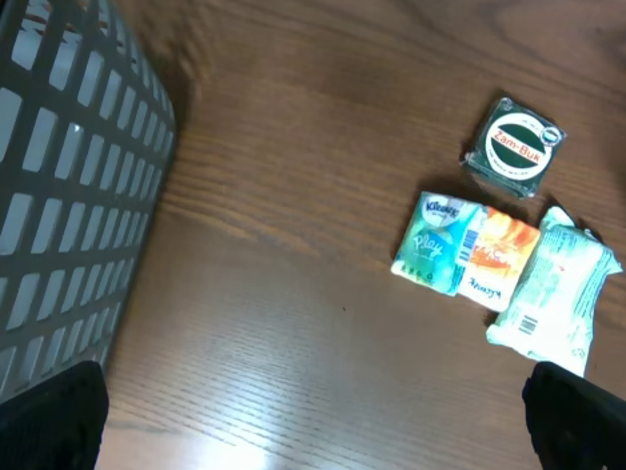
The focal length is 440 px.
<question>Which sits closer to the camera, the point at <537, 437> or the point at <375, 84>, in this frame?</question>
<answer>The point at <537, 437></answer>
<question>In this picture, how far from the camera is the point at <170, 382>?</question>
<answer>15.0 in</answer>
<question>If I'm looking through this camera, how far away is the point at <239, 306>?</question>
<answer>15.0 in</answer>
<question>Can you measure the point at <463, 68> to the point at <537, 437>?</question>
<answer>14.4 in</answer>
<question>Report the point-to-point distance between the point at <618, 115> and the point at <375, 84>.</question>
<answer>8.6 in</answer>
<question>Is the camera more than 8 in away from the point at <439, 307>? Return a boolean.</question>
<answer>True</answer>
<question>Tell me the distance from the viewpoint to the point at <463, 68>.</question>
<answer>15.2 in</answer>
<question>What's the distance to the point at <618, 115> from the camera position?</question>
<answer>15.1 in</answer>
